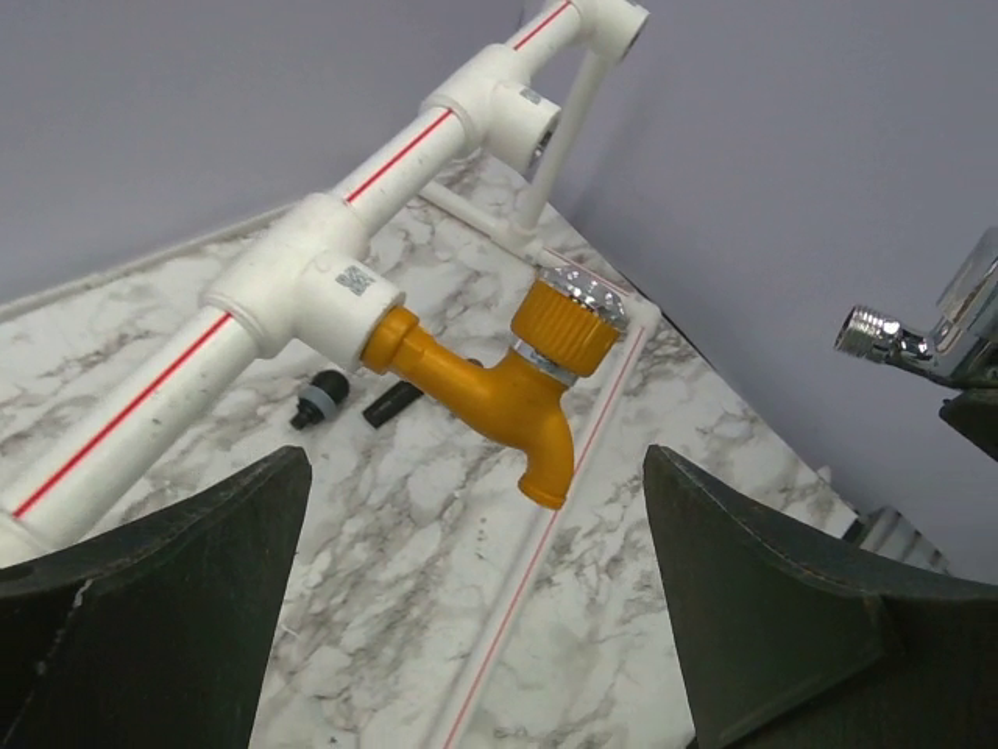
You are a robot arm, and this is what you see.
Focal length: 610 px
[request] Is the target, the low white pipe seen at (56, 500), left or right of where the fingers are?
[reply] Left.
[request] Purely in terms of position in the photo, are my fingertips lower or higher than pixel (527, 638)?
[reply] Higher.
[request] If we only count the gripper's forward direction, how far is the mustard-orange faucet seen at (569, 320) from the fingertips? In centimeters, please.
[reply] 7.2 cm.
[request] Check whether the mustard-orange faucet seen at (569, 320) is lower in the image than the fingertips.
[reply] No.
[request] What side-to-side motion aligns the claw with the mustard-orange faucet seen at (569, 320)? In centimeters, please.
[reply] Right 3.0 cm.
